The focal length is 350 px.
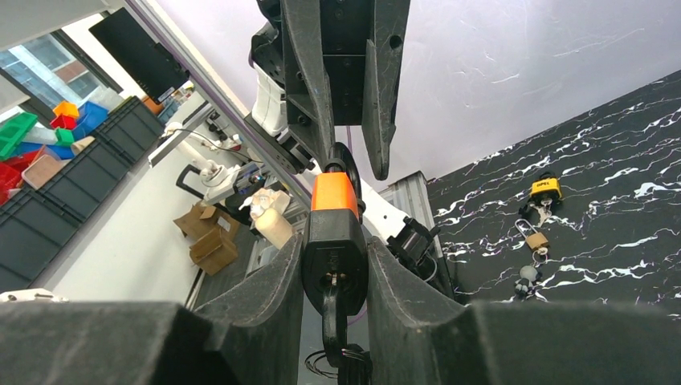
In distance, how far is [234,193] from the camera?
1.538 m

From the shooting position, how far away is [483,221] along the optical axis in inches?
28.05

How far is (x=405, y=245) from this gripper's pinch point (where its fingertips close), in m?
0.471

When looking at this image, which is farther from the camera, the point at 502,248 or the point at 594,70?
the point at 594,70

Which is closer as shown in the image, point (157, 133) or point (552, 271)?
point (552, 271)

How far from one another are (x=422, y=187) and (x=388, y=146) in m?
0.729

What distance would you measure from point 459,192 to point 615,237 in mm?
313

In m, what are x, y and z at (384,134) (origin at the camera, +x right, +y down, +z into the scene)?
(0.023, -0.033, 0.188)

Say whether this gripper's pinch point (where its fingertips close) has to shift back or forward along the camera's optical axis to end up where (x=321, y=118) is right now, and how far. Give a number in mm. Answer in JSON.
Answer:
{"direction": "forward", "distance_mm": 41}

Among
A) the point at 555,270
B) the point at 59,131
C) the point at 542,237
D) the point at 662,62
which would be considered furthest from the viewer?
the point at 59,131

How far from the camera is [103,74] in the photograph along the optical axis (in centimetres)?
296.3

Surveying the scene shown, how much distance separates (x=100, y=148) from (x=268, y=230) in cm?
201.8

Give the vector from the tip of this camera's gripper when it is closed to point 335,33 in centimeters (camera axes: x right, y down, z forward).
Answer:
(0.4, -11.8, 6.4)

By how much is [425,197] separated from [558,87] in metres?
0.381

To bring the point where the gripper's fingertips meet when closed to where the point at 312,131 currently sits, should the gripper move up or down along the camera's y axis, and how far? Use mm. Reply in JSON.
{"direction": "up", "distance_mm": 60}

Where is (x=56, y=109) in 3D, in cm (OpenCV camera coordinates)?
(-200.9, -61.2, 243.0)

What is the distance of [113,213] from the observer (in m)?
2.269

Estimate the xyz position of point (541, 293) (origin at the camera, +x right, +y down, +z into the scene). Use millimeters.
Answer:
(321, 156, 553)

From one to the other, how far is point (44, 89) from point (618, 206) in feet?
10.949

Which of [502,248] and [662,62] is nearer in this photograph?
[502,248]

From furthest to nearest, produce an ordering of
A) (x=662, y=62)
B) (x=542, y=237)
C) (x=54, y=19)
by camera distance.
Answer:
(x=54, y=19), (x=662, y=62), (x=542, y=237)

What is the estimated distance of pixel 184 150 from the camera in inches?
55.08

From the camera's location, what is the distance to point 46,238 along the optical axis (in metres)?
1.845

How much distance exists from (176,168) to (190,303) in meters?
1.134

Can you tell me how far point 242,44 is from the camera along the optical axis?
2.358ft

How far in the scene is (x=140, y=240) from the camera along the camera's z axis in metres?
2.364

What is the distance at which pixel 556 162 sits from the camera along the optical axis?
71.4 cm
